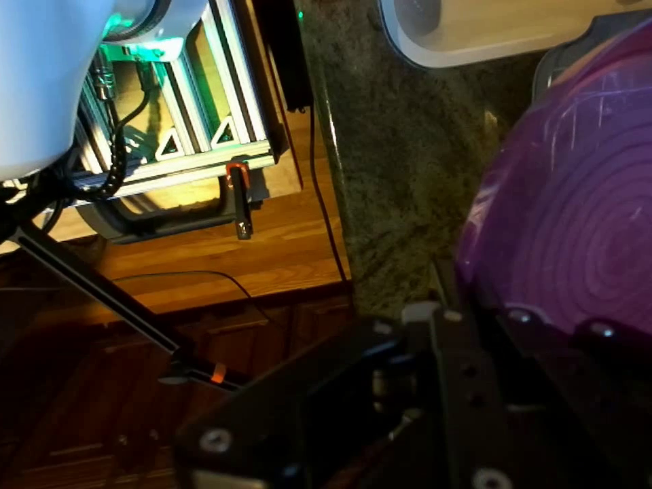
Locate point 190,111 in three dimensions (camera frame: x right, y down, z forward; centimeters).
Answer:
(-17.4, -17.2, 66.1)

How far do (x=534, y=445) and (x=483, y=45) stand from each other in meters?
0.59

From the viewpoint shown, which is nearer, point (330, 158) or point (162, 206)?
point (330, 158)

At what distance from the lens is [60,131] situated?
0.31 m

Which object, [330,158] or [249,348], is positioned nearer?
[330,158]

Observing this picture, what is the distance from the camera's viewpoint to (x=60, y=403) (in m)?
1.44

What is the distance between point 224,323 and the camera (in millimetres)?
1691

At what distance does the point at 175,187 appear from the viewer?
2.389 feet

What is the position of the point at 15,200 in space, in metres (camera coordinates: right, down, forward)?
(-0.376, -0.054, 0.639)

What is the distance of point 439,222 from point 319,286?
1.14 metres

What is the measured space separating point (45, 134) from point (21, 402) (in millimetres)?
1433

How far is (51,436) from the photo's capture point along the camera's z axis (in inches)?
52.27

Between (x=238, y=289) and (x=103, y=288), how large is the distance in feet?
3.72

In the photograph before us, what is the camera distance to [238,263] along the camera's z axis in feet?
5.66

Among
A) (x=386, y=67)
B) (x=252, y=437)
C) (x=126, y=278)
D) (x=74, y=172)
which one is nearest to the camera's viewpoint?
(x=252, y=437)

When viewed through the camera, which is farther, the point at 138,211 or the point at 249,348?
the point at 249,348

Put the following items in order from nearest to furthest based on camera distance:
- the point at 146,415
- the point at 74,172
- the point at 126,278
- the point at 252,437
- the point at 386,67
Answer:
the point at 252,437, the point at 386,67, the point at 74,172, the point at 146,415, the point at 126,278

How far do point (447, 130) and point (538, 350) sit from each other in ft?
1.78

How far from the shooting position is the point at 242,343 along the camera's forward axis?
1575mm

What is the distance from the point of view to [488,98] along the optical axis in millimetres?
593

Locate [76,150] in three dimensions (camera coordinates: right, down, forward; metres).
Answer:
(-0.322, -0.122, 0.675)

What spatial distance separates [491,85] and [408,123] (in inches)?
4.27

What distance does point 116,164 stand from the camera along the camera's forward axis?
0.67 metres
